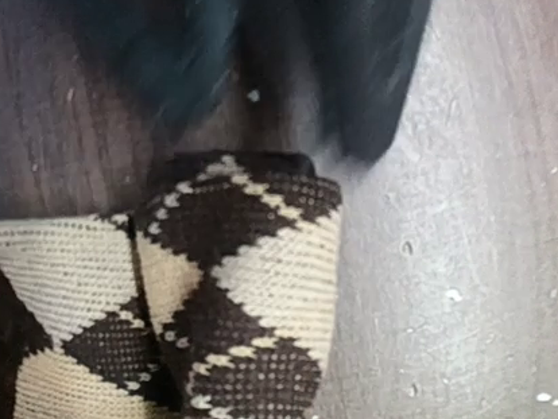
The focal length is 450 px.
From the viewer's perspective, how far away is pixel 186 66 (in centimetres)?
9.8

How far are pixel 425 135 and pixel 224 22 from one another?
5.7 centimetres

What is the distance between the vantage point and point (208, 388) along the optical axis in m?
0.070

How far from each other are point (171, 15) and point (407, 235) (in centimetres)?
8.1

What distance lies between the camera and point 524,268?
0.116 meters

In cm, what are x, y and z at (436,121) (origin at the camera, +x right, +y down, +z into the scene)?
(4.1, -2.2, 11.3)

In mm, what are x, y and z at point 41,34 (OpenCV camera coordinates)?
(-62, -46, 101)

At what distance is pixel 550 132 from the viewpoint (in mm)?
117

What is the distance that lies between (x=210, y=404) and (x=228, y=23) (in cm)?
8.0

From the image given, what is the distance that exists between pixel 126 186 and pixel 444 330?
0.089 m

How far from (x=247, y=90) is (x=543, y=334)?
0.109 meters

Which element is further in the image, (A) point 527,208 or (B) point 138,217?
(A) point 527,208

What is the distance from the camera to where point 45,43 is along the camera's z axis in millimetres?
101

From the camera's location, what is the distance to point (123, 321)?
0.090 metres

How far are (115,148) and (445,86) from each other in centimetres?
8.6

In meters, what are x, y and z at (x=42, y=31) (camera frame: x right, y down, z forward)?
(-0.061, -0.046, 0.101)

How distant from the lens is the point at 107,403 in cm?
9.0

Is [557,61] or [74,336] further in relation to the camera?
[557,61]

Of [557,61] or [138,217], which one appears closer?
[138,217]

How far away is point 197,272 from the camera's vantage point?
76mm

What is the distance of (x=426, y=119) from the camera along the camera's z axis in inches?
4.43
